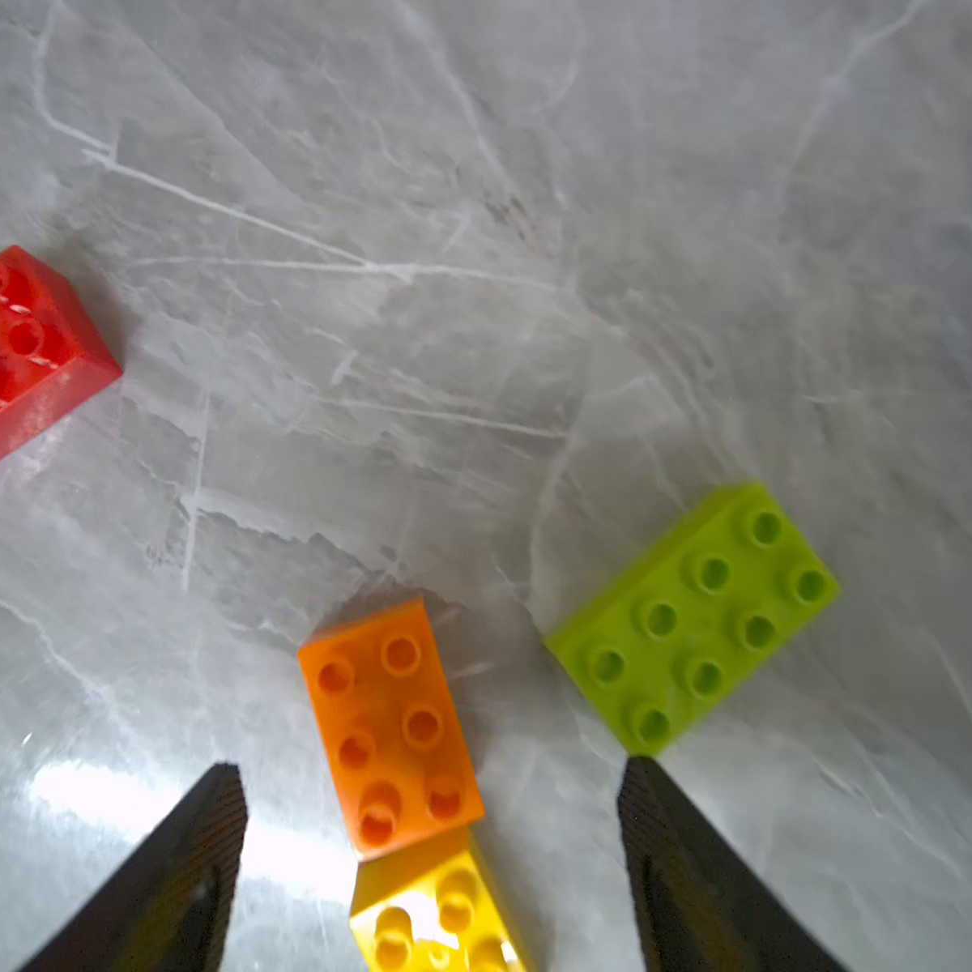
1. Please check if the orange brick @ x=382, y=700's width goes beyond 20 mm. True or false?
True
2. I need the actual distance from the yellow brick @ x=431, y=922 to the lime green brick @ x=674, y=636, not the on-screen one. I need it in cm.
8.5
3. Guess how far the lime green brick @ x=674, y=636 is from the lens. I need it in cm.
12.9
